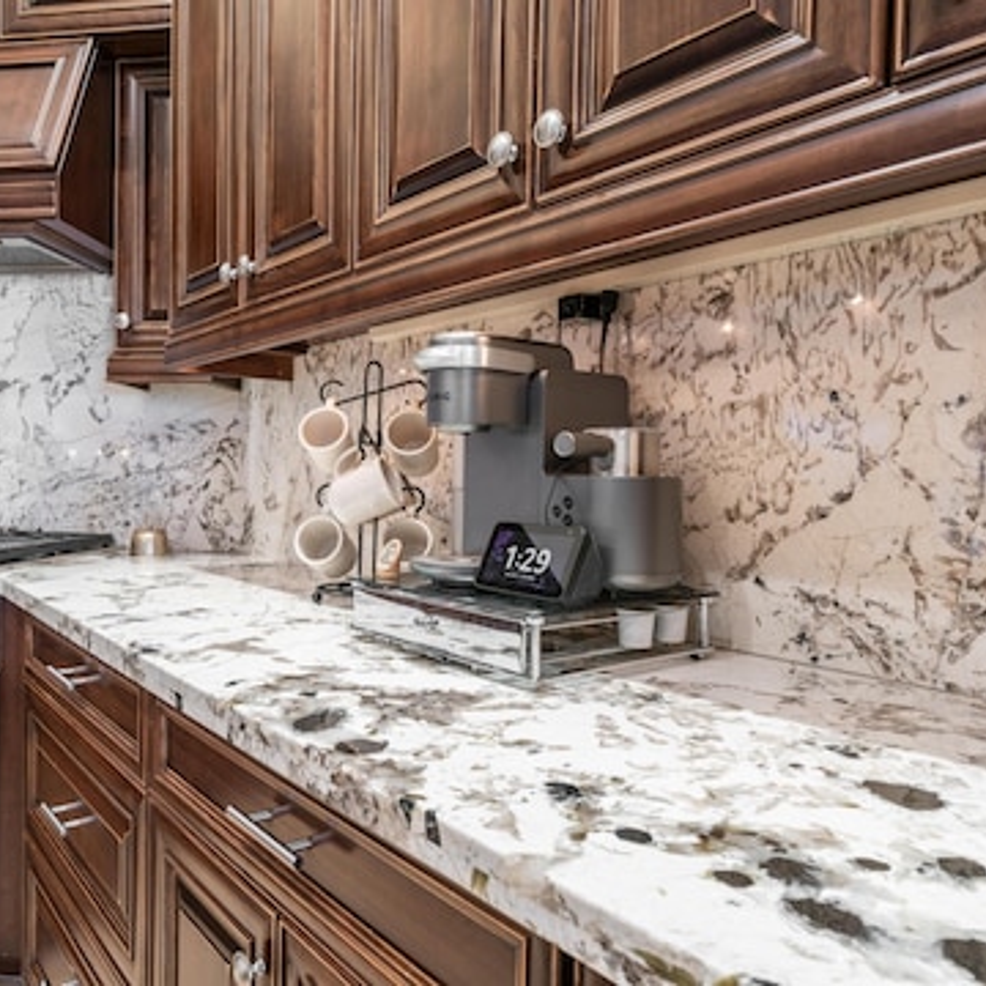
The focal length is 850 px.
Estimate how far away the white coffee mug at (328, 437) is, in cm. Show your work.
Endpoints: (303, 414), (335, 469)
Real size ≈ 12.1 cm
Size in the image = √((335 - 303)² + (469 - 414)²) = 64 px
Distance from the camera = focal length · real size / size in the image = 850 · 12.1 / 64 = 160.7 cm
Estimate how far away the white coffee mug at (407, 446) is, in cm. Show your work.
Endpoints: (411, 408), (411, 477)
Real size ≈ 12.2 cm
Size in the image = 477 - 408 = 69 px
Distance from the camera = focal length · real size / size in the image = 850 · 12.2 / 69 = 150.3 cm
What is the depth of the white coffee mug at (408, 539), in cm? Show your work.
Endpoints: (380, 537), (435, 537)
Real size ≈ 9.6 cm
Size in the image = 435 - 380 = 55 px
Distance from the camera = focal length · real size / size in the image = 850 · 9.6 / 55 = 148.4 cm
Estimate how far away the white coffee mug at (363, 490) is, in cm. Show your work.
Endpoints: (330, 514), (396, 472)
Real size ≈ 12.8 cm
Size in the image = √((396 - 330)² + (514 - 472)²) = 78 px
Distance from the camera = focal length · real size / size in the image = 850 · 12.8 / 78 = 139.5 cm
